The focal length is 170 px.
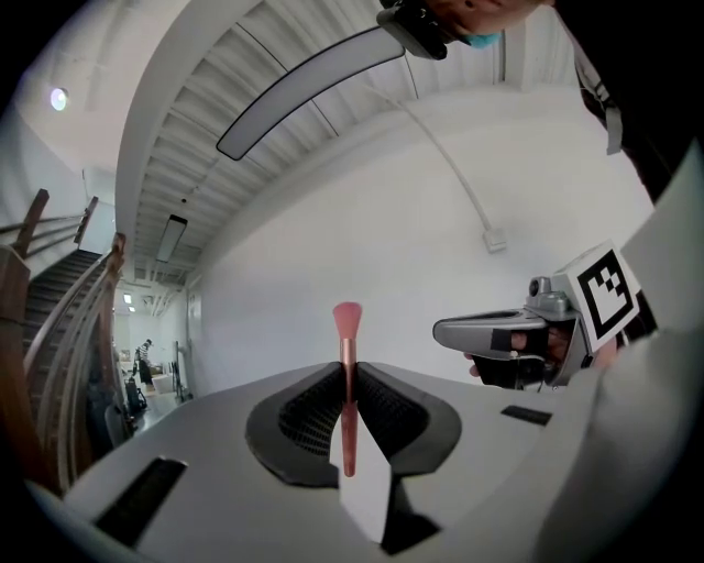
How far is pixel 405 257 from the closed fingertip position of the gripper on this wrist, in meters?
0.691

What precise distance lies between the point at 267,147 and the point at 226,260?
1.247 meters

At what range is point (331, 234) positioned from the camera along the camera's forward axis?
94.7 cm

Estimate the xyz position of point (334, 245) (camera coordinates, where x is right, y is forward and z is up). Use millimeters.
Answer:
(-85, 925, 209)

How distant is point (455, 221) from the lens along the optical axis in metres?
0.642

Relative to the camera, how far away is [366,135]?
3.087 feet

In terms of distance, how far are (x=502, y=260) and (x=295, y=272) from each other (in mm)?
1102

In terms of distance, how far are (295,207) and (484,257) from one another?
121.2 cm

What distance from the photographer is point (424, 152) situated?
0.739 m

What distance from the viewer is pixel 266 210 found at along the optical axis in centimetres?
133.2

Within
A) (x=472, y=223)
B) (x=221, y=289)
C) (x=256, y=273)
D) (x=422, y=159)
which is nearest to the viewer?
(x=472, y=223)

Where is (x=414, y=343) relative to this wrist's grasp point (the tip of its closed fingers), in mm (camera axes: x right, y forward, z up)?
(271, 560, -213)

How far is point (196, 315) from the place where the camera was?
2.011m

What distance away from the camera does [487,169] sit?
1.889 ft

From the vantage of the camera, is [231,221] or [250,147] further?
[231,221]

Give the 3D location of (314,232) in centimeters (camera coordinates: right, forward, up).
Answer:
(-22.7, 101.5, 31.7)

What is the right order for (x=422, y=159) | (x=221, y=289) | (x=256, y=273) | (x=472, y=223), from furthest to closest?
1. (x=221, y=289)
2. (x=256, y=273)
3. (x=422, y=159)
4. (x=472, y=223)

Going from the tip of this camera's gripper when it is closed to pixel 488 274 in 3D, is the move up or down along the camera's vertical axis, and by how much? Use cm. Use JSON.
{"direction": "up", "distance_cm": 8.7}

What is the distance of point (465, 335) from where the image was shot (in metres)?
0.133

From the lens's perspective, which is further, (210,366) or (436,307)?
(210,366)

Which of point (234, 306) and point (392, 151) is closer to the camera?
point (392, 151)

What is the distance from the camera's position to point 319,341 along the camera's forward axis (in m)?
0.894

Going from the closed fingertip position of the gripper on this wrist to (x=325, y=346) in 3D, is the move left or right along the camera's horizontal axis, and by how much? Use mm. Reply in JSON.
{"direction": "left", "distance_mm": 144}

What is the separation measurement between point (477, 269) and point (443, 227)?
0.783ft

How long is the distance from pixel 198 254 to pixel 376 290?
9.906ft

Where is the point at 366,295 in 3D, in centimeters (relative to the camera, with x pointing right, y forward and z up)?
(8.3, 79.9, -6.2)

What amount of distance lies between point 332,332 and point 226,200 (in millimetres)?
1814
